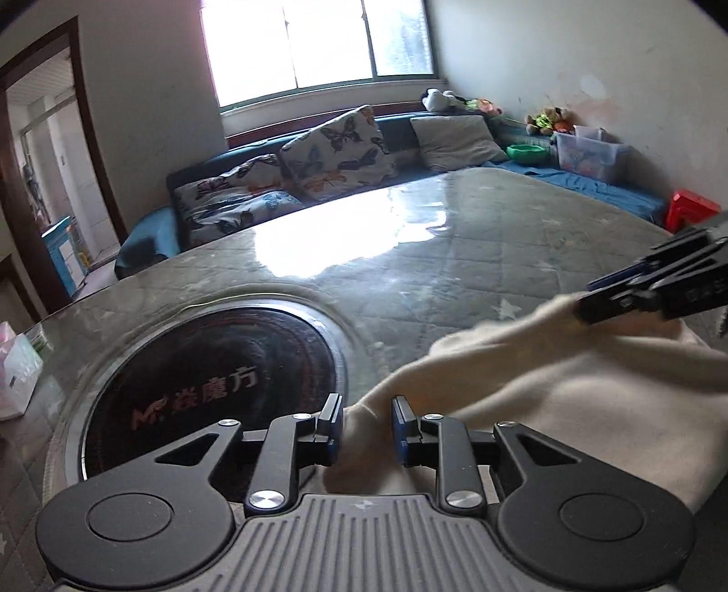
Measure how far the cream cloth at column 569, row 401 and the round black cooktop at column 205, row 392 are from each other. I need it in mm.
Answer:
Roughly 235 mm
Tell which is farther away: the cream cloth at column 569, row 401 or the round black cooktop at column 205, row 392.
Answer:
The round black cooktop
Which of the surface at column 482, row 254 and the surface at column 646, row 348 is the camera farther from?
Answer:
The surface at column 482, row 254
How do the surface at column 142, row 226 and the surface at column 410, row 89 compare, which is closer to the camera?
Answer:
The surface at column 142, row 226
How much more distant than the surface at column 479, row 420 is the surface at column 382, row 68 (mm)?
Answer:
Roughly 2253 mm
Work out how far the surface at column 646, row 348 is from the surface at column 479, row 420. I need it in mm.
Answer:
Roughly 138 mm
